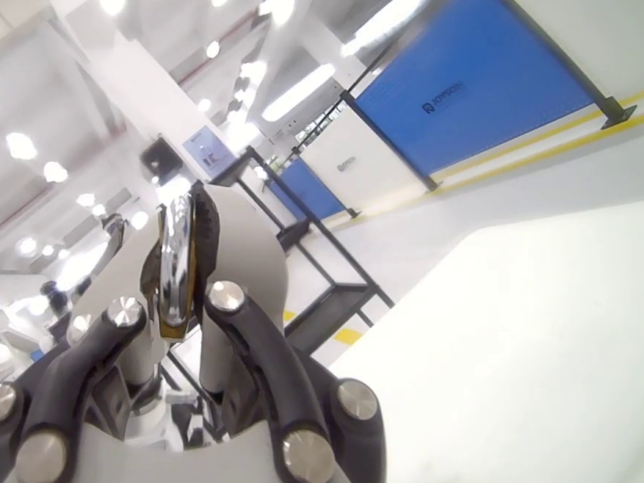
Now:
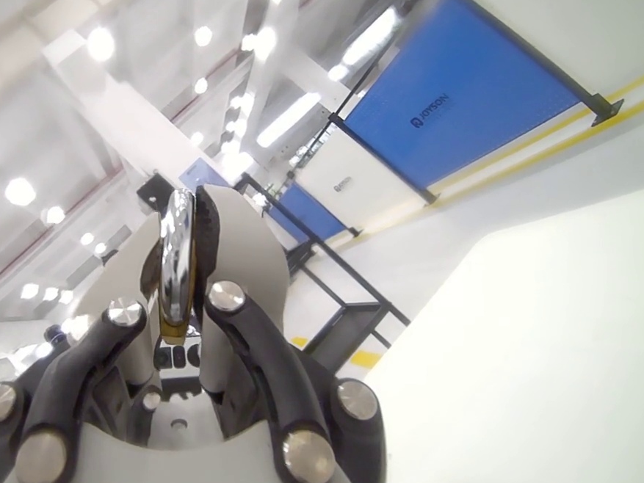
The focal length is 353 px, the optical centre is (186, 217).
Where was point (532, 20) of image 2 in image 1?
[557, 13]
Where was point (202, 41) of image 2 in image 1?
[217, 1]
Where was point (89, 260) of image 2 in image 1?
[88, 220]
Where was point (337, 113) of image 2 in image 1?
[349, 90]
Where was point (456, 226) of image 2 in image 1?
[452, 216]
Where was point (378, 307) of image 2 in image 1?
[366, 288]
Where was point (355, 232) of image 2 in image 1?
[353, 213]
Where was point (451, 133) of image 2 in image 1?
[460, 122]
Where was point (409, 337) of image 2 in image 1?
[390, 320]
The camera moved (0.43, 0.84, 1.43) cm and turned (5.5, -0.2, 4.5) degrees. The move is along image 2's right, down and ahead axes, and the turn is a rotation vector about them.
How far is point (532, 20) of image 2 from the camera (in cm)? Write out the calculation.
In image 1: (557, 13)
Lens distortion: too large to triangulate
Depth ≈ 158.0 cm
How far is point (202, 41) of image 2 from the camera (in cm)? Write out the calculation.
In image 1: (217, 1)
Lens distortion: small
Without the rotation = (217, 1) rotated by (-5.5, 0.2, -4.5) degrees = (202, 43)
Disparity in y = 43 - 41 = 2 px, too small to triangulate
Depth ≈ 420.4 cm
